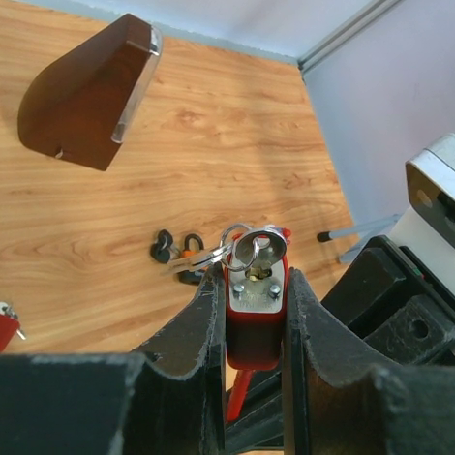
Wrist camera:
(1) In this picture, how far from the camera is the brown wedge-shaped block at (85, 91)?
(A) 0.788 m (B) 0.420 m
Solution: (B)
(2) Would you say the brown wedge-shaped block at (85, 91) is wider than 0.2 m?
(A) Yes (B) No
Solution: (B)
